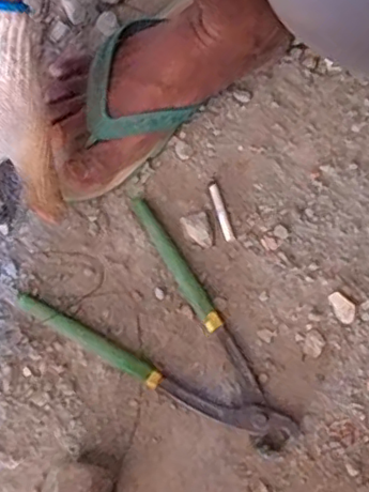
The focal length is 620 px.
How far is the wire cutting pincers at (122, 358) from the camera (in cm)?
47.0
